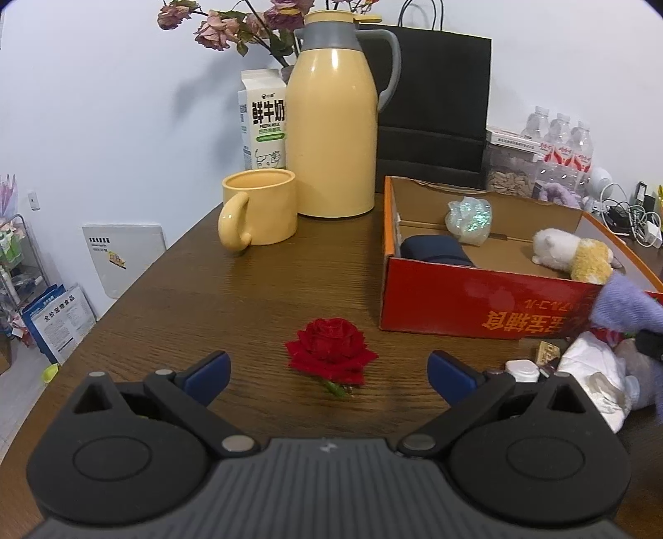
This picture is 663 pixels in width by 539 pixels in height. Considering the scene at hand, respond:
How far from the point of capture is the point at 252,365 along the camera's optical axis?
22.9 cm

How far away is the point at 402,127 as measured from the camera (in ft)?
1.685

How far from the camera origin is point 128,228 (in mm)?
859

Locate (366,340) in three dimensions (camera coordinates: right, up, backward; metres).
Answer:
(0.031, -0.052, -0.251)

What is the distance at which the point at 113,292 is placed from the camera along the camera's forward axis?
1.036 meters

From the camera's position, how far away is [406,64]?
0.450 m

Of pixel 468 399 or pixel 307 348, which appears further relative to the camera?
pixel 307 348

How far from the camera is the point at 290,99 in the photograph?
387mm

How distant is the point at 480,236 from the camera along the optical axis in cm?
36.9

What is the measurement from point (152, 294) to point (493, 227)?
0.466 m

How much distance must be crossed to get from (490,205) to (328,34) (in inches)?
12.84

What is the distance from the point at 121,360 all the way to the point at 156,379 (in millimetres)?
190

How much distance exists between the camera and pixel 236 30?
1.220ft

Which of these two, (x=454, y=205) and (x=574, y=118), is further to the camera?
(x=574, y=118)

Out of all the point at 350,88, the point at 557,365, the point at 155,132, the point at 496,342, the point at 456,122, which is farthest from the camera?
the point at 155,132

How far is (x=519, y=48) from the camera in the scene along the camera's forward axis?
1.456 feet

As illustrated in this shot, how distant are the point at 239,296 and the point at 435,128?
1.484ft

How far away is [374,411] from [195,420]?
0.152 m

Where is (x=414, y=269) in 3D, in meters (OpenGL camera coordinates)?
(0.061, 0.005, -0.218)

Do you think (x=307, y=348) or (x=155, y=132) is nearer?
(x=307, y=348)

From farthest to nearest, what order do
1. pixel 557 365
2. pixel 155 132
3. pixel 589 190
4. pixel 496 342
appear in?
pixel 155 132
pixel 589 190
pixel 496 342
pixel 557 365

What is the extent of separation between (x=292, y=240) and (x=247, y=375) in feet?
0.718

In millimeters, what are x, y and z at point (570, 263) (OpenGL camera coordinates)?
(313, 17, -312)
